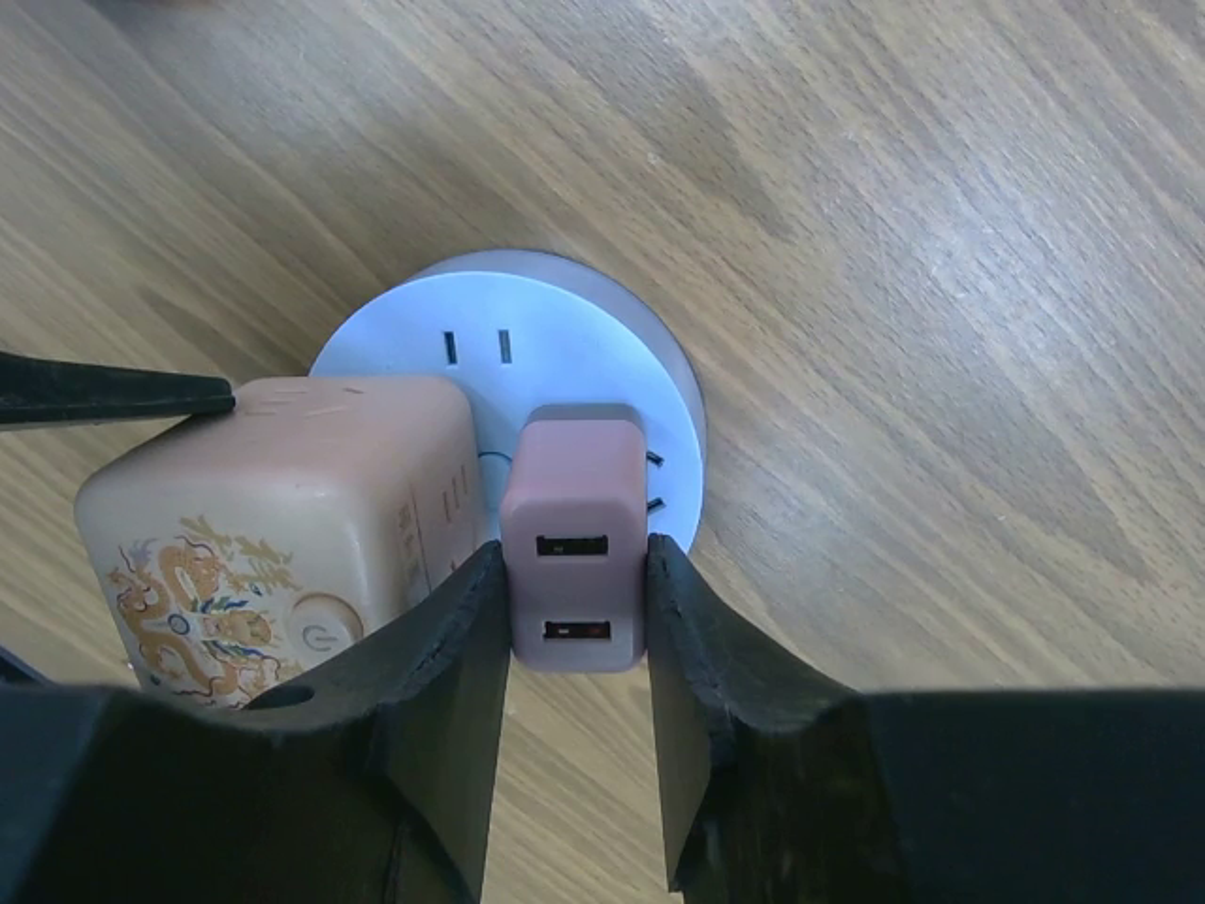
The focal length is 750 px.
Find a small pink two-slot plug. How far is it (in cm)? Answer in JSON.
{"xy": [575, 507], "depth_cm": 12.6}
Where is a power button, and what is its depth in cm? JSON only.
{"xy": [324, 626], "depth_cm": 12.6}
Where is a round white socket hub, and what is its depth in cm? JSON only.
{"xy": [530, 328], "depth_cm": 16.3}
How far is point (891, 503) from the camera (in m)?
0.197
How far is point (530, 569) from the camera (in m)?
0.131
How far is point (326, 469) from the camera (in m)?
0.123
